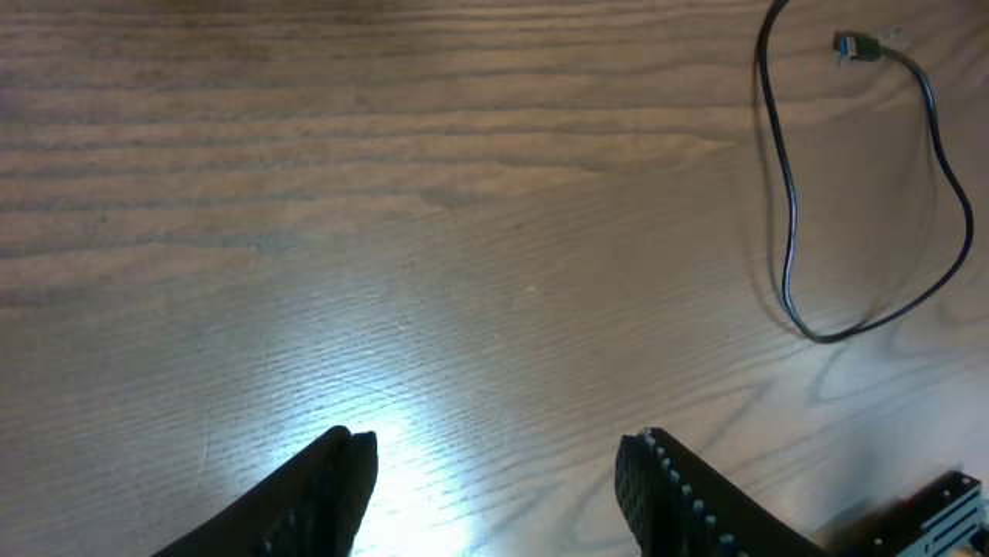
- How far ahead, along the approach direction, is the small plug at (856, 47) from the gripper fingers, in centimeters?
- 31.5 centimeters
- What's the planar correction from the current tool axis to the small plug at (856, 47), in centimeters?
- 25.2 centimeters right / 6.5 centimeters up
